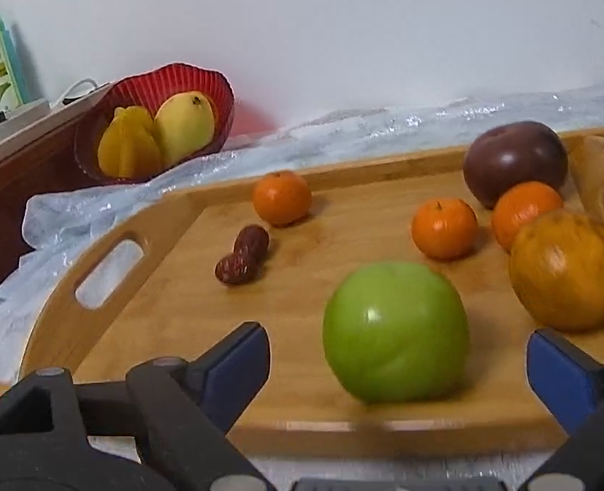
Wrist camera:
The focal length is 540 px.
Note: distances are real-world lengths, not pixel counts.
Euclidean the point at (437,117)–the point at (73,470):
0.552 meters
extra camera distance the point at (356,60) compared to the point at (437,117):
0.142 meters
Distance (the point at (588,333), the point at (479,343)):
0.050 meters
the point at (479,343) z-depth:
0.234 meters
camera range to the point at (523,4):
0.594 meters
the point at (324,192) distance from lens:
0.425 meters
